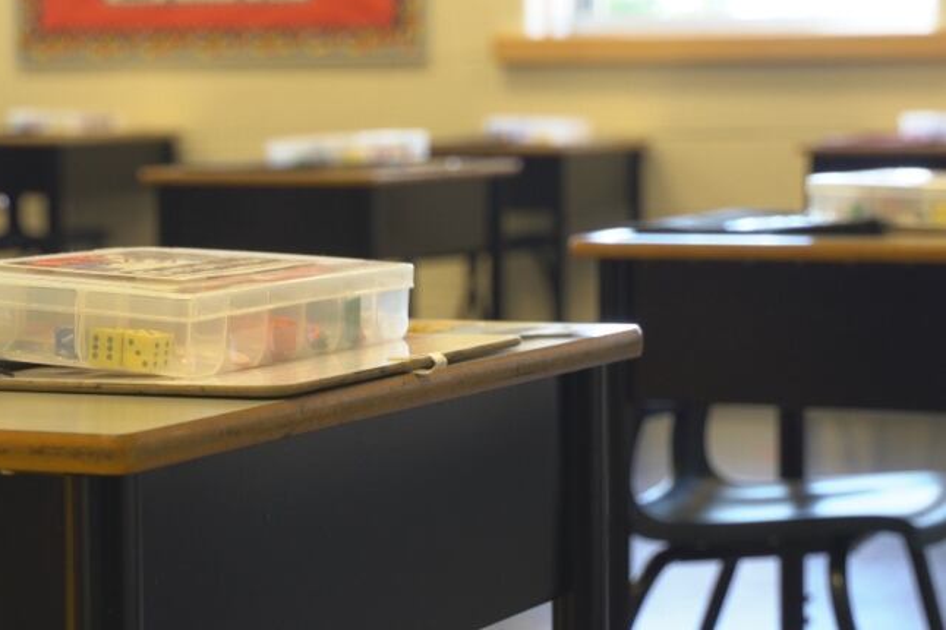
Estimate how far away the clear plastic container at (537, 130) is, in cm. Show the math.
Endpoints: (483, 127), (592, 130)
Physical span ~ 30.6 cm
Span in the image = sqrt((592 - 483)**2 + (130 - 127)**2) = 109 px
Focal length ~ 2040 px
Distance from the camera = focal length * physical span / span in the image = 2040 * 30.6 / 109 = 572.7 cm
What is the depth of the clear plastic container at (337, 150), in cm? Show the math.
Endpoints: (264, 150), (431, 145)
Physical span ~ 39.9 cm
Span in the image = sqrt((431 - 264)**2 + (150 - 145)**2) = 167 px
Distance from the camera = focal length * physical span / span in the image = 2040 * 39.9 / 167 = 487.4 cm
